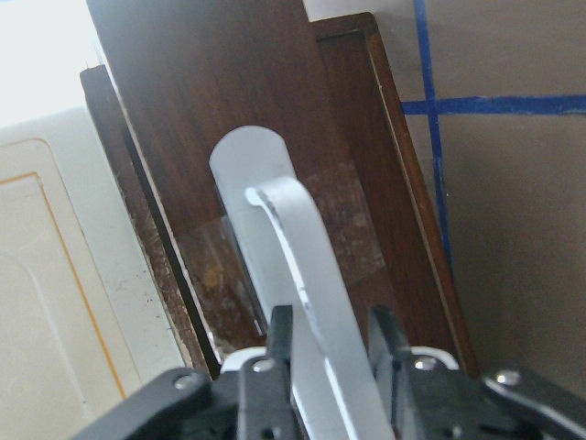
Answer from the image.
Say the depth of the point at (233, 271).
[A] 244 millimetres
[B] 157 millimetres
B

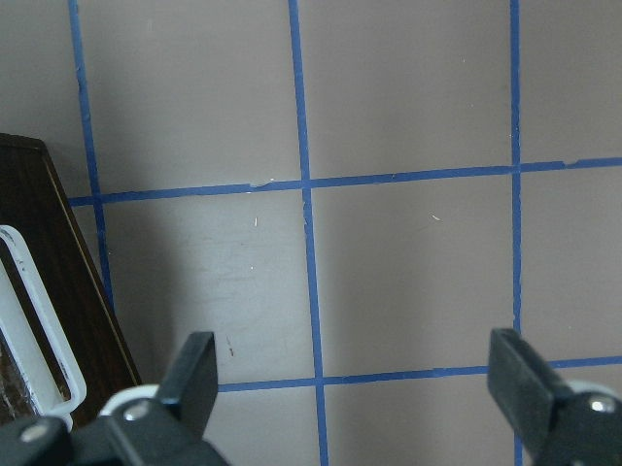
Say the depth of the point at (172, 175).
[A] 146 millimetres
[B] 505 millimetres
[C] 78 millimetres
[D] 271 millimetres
B

